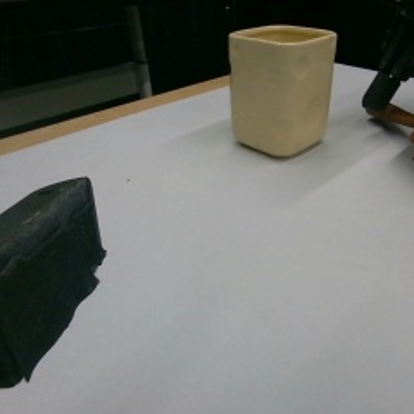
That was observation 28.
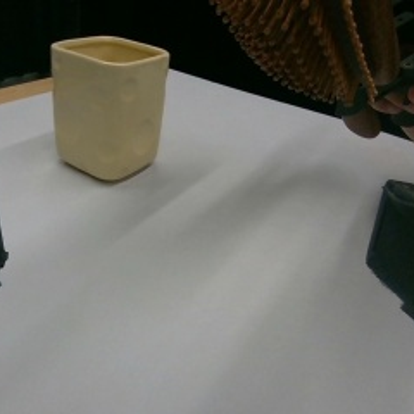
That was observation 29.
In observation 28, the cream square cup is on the right.
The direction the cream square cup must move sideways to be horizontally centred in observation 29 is right.
